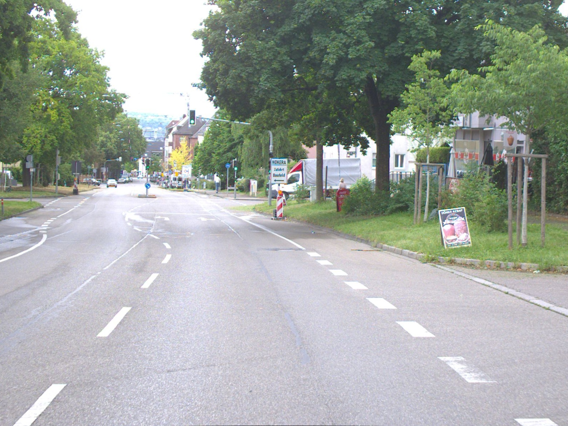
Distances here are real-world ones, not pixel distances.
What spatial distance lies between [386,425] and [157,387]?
2252 millimetres

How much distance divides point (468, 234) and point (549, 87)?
3665 mm

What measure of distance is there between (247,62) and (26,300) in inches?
1071

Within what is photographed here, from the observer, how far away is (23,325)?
44.8 feet

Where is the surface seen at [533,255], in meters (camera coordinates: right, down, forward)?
(4.71, 0.79, 23.08)

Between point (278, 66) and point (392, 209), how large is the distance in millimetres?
7071

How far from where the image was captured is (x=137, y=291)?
18.0m

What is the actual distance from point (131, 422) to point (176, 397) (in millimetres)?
987

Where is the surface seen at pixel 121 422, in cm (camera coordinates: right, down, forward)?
(-108, 139, 811)

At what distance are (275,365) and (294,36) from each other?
33.5m

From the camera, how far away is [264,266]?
23819 millimetres

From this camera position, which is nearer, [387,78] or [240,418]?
[240,418]

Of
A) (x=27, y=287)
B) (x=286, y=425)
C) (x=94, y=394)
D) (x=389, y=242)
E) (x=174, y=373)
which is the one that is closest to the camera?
(x=286, y=425)

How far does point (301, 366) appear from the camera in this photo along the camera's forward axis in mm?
10795

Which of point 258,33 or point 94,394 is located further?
point 258,33

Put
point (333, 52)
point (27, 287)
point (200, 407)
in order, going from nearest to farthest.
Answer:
point (200, 407) < point (27, 287) < point (333, 52)

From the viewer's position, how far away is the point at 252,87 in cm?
4245

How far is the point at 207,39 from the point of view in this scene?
4346cm

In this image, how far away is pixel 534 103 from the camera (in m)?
23.6

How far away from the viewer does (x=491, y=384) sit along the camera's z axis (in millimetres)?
9779

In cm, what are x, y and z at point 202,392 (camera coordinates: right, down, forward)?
(-62, 137, 934)

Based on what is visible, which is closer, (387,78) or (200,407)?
(200,407)

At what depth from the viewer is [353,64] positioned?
136 ft
